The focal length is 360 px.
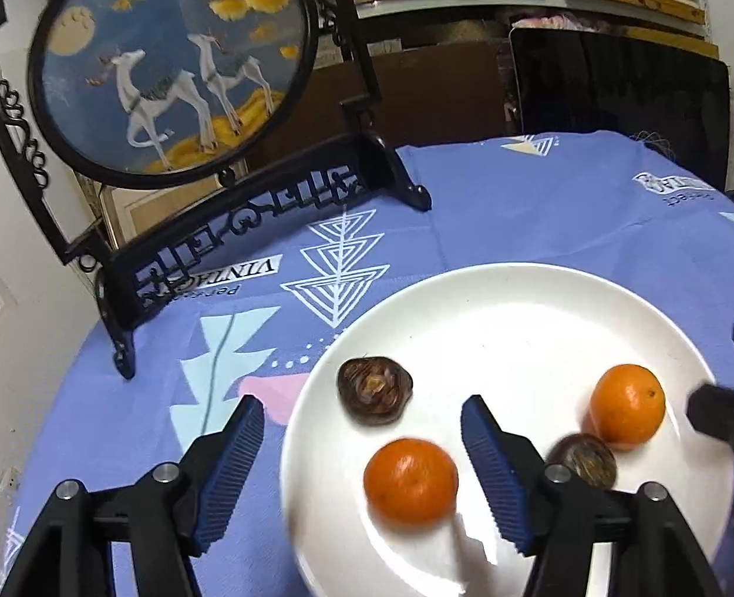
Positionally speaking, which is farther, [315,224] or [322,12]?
[315,224]

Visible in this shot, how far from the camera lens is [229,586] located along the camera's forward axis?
0.15 m

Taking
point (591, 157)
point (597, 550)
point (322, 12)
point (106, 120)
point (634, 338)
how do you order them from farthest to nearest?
point (591, 157), point (322, 12), point (106, 120), point (634, 338), point (597, 550)

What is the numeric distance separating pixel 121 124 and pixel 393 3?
3.047ft

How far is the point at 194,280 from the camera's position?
0.39 meters

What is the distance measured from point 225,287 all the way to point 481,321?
272 millimetres

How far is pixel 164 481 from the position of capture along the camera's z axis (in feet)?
0.22

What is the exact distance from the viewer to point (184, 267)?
36.8cm

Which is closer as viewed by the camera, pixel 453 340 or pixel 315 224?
pixel 453 340

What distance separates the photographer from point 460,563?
136 millimetres

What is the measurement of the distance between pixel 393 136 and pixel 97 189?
1114mm

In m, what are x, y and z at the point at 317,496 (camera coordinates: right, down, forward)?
(-0.025, 0.101, 0.164)

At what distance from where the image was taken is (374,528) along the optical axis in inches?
6.23

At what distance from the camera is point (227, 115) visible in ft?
1.03

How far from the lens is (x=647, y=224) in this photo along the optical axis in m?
0.29

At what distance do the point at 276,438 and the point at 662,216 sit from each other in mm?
431

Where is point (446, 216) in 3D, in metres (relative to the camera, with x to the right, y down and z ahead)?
(0.088, -0.091, 0.387)

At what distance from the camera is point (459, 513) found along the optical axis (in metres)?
0.16

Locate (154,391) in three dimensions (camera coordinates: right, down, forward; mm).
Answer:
(-193, 83, 280)

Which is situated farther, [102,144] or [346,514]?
[102,144]

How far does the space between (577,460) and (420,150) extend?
510 mm

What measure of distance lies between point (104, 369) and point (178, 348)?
0.11 meters

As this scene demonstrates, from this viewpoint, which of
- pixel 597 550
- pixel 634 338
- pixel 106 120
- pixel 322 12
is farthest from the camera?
pixel 322 12
